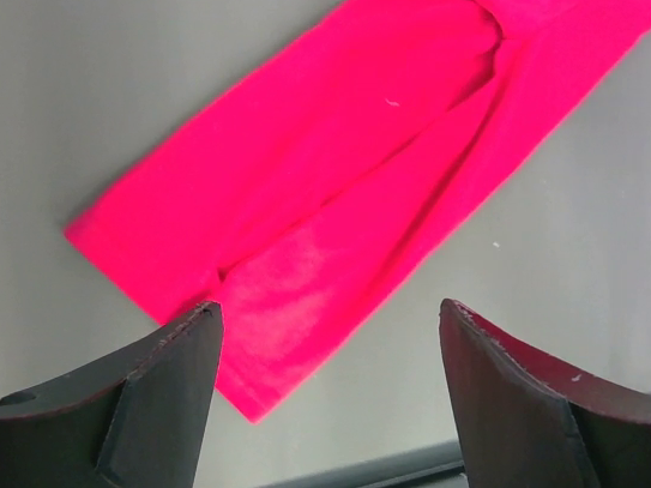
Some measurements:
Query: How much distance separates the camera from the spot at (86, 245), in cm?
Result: 31.6 centimetres or so.
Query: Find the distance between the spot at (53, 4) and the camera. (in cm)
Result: Close to 29.8 centimetres.
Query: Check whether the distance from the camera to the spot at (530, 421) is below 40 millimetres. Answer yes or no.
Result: no
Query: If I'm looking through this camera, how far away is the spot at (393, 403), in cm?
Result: The depth is 42.8 centimetres.
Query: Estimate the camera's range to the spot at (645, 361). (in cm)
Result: It's roughly 54.3 centimetres from the lens.
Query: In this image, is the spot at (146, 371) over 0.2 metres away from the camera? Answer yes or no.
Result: no
